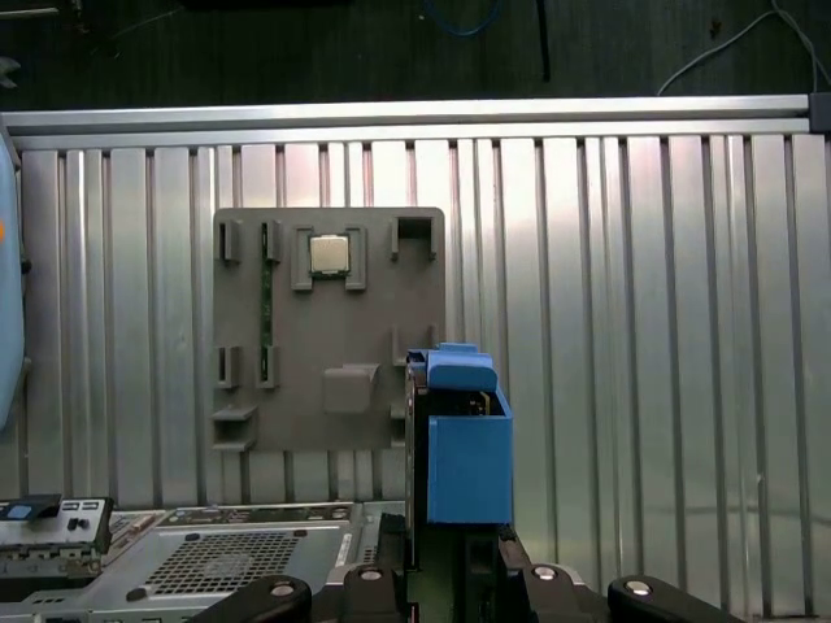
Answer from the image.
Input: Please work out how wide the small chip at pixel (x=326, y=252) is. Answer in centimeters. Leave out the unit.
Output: 3.3
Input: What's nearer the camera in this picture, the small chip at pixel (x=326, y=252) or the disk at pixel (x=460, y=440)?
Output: disk
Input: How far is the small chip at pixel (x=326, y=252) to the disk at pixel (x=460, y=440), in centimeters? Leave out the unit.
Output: 34.6
